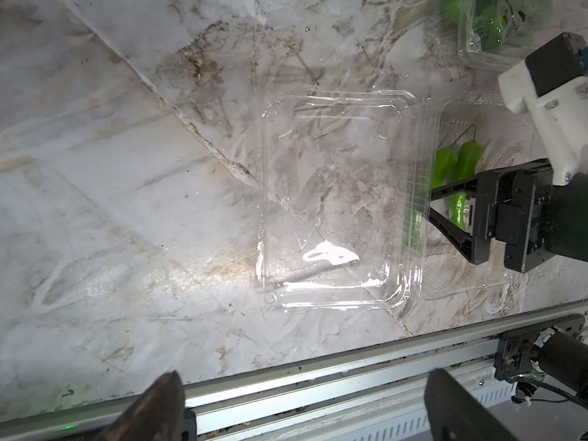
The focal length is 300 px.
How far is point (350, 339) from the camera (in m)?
0.321
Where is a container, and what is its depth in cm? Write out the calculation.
Location: (348, 151)
Edge pixels: (343, 308), (349, 93)
Apparent size = sqrt((349 - 343)**2 + (308 - 93)**2) = 215 px
Physical size ~ 19.5 cm
Depth = focal length * physical size / apparent size = 300 * 19.5 / 215 = 27.2 cm
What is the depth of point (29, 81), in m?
0.181
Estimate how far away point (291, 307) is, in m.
0.285
